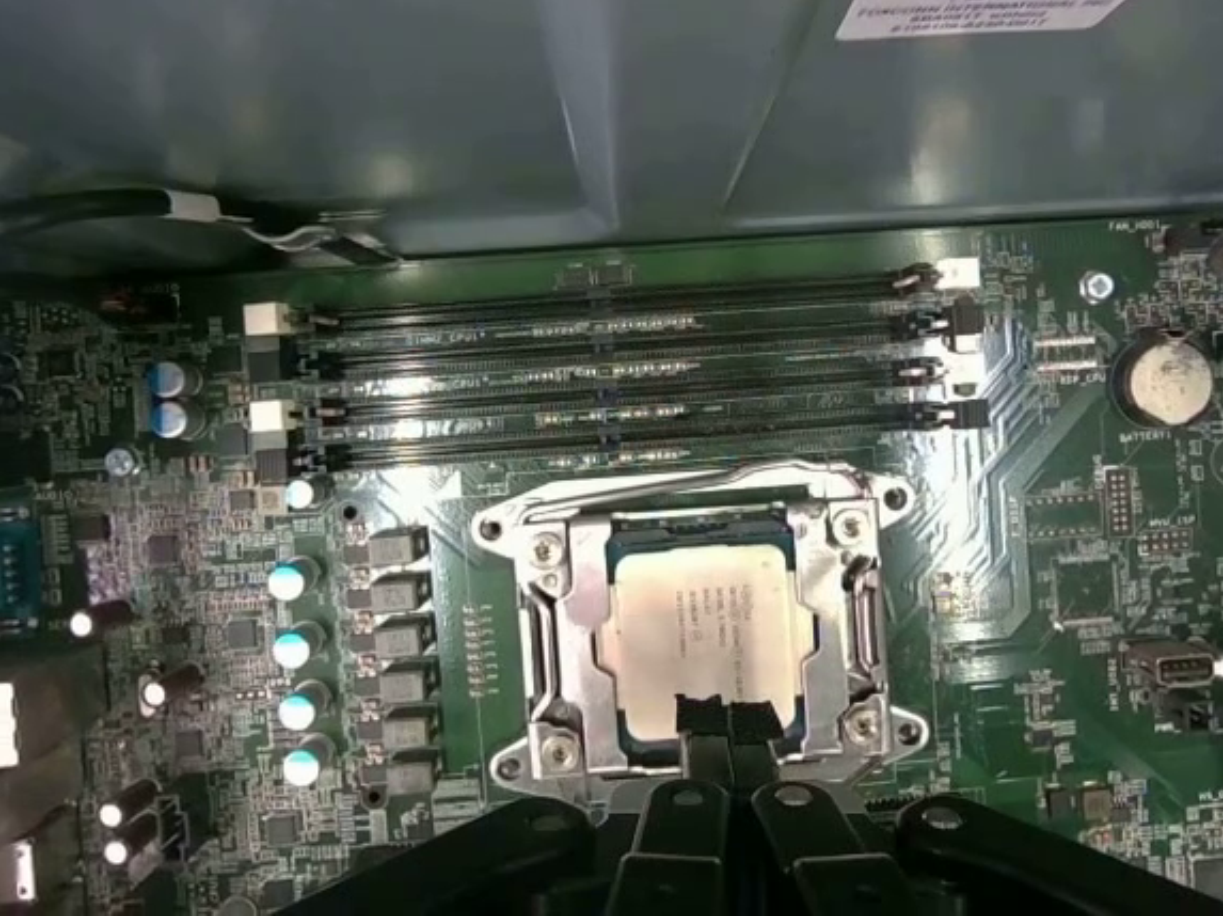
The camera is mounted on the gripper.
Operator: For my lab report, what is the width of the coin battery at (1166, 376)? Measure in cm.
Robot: It measures about 2 centimetres.
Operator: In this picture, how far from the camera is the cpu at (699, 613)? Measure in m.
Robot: About 0.19 metres.
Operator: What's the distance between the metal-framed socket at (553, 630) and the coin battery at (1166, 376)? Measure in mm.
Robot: The distance is about 155 millimetres.
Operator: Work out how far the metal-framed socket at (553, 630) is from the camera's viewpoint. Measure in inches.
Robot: Roughly 8 inches.
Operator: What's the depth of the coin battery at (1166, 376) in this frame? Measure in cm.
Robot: Approximately 20 centimetres.
